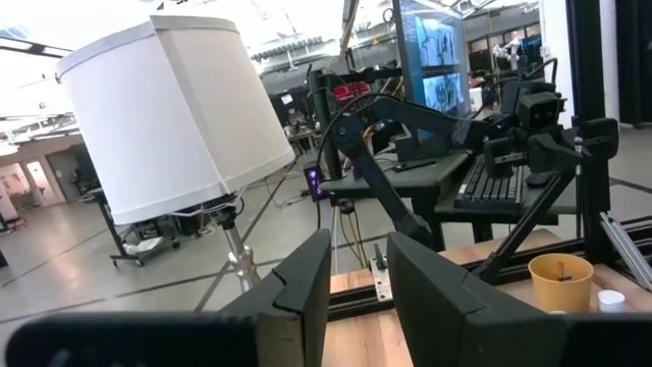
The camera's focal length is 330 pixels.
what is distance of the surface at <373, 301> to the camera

Roughly 27.1 inches from the viewpoint.

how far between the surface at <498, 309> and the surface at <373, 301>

Around 26.3 inches.

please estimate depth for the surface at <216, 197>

Approximately 14.3 inches.

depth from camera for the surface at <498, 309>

Estimated at 2.3 inches.

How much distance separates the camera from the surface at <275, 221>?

The surface at <275, 221> sits about 161.2 inches away.

